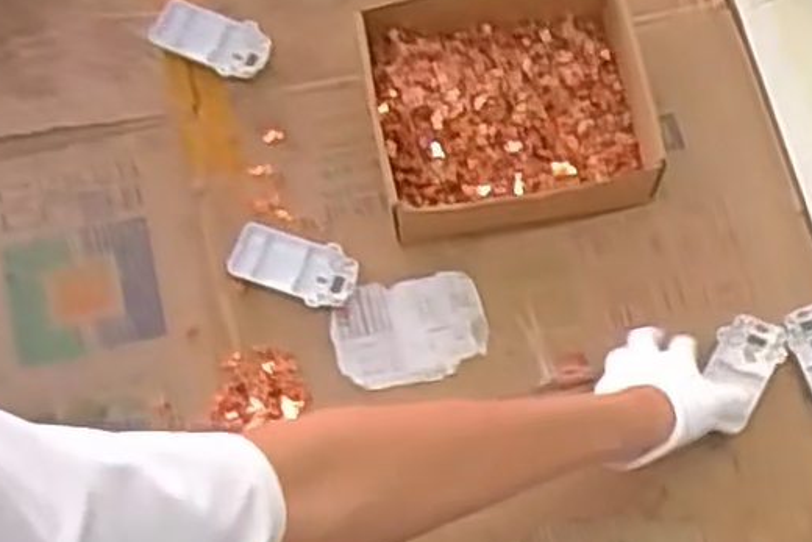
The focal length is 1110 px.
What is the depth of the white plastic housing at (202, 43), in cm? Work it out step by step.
Endpoints: (153, 22), (270, 59)
Real span ≈ 10.2 cm
Span in the image = sqrt((270 - 153)^2 + (59 - 22)^2) = 123 px
Distance = focal length * real span / span in the image = 1110 * 10.2 / 123 = 92.0 cm
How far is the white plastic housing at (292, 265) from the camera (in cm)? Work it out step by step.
Endpoints: (235, 242), (355, 288)
Real span ≈ 10.0 cm
Span in the image = sqrt((355 - 235)^2 + (288 - 242)^2) = 129 px
Distance = focal length * real span / span in the image = 1110 * 10.0 / 129 = 86.0 cm
